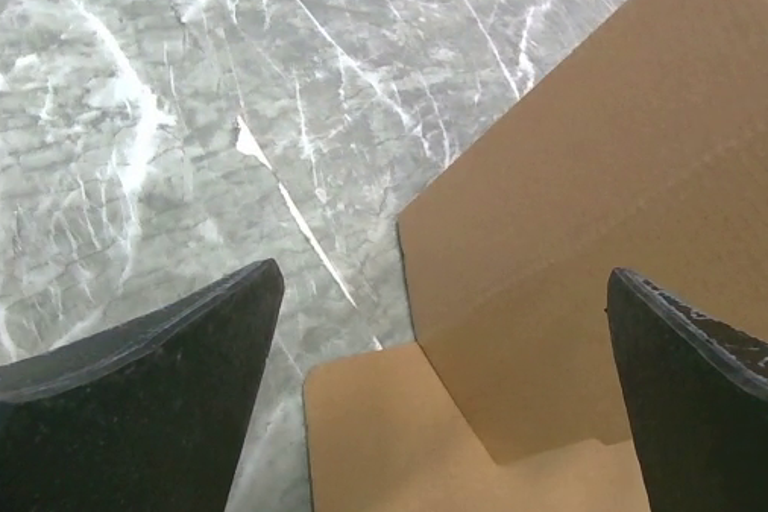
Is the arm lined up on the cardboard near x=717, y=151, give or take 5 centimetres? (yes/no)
No.

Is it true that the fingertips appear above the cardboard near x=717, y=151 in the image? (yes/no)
No.

